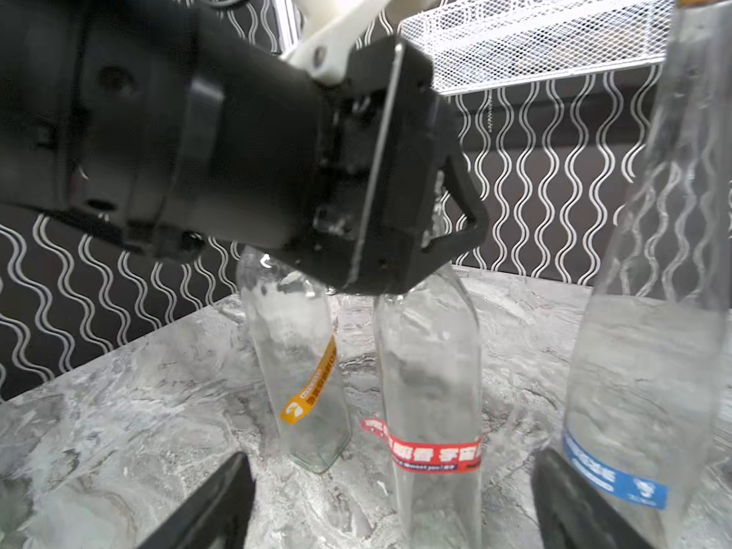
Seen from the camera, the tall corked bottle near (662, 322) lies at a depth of 0.157 m.
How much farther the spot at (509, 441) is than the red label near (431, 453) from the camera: 0.139 m.
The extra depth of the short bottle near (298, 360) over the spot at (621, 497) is 0.097 m.
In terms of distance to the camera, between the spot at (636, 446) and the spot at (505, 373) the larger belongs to the spot at (505, 373).
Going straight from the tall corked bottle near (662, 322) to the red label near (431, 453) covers 0.133 m.
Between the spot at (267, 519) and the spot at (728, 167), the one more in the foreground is the spot at (728, 167).
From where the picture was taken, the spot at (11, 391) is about 0.563 m away.
